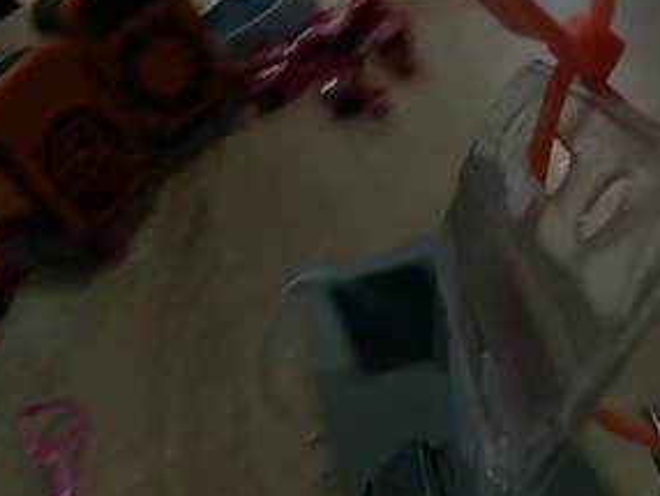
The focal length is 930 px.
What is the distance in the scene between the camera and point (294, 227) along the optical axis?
0.368m

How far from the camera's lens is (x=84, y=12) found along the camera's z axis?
0.463 meters

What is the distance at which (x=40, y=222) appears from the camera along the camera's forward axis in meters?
0.454

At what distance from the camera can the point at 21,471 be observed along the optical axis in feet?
1.088

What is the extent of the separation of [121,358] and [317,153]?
0.123 m

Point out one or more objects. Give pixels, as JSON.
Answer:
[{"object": "clear card holder", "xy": [582, 298]}]

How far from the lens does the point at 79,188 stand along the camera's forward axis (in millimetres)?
451

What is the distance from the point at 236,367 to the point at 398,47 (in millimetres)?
202

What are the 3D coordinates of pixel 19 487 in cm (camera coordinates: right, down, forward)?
(-11.0, 8.5, 32.4)

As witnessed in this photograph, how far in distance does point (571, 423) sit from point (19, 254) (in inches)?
17.56

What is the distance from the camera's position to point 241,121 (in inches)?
18.84

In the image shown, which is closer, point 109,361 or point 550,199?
point 550,199

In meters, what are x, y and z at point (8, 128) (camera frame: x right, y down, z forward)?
(-0.144, -0.053, 0.428)

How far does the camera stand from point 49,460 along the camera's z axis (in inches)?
12.88

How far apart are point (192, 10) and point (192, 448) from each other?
0.915ft

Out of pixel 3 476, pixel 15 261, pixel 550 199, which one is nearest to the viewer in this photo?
pixel 550 199

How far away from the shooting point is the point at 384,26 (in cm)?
47.4
